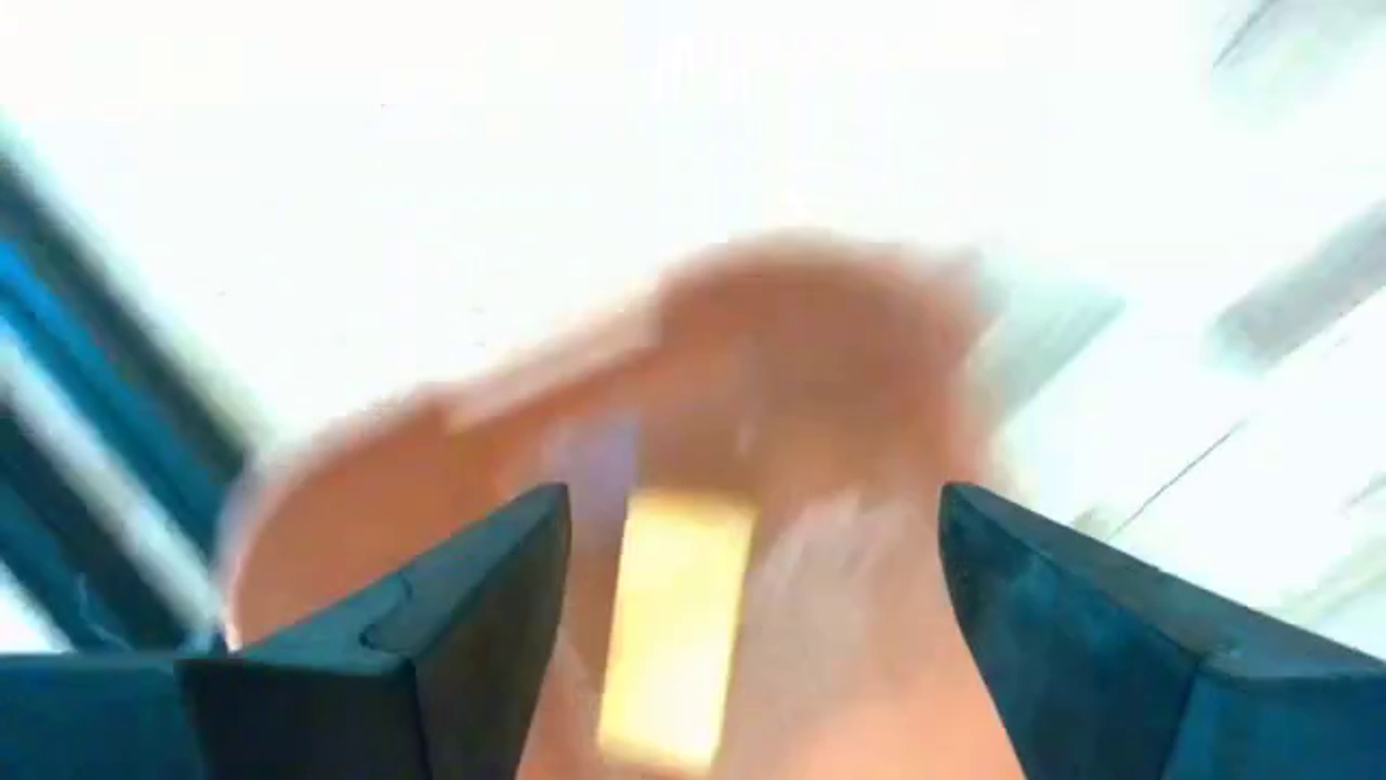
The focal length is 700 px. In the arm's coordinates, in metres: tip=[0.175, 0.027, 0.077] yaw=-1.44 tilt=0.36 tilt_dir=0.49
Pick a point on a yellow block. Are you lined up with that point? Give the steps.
Yellow block: at (676, 629)
Going straight down, the gripper lands at: (777, 462)
Error right in the picture ≈ -0.023 m
Error up in the picture ≈ -0.036 m
Picture right, in the arm's axes = (cos(yaw), sin(yaw)) = (cos(-1.44), sin(-1.44)) = (0.130, -0.991)
Picture up, in the arm's axes = (-sin(yaw), cos(yaw)) = (0.991, 0.130)
Move = error right × picture right + error up × picture up = -0.023 × (0.130, -0.991) + (-0.036) × (0.991, 0.130) = (-0.039, 0.018) m
New position = tip + move = (0.175, 0.027) + (-0.039, 0.018) = (0.136, 0.045) m
Length of the move = √((-0.039)² + 0.018²) = 0.043 m
Lined up (within 0.02 m)? 0.043 ≥ 0.02, so no
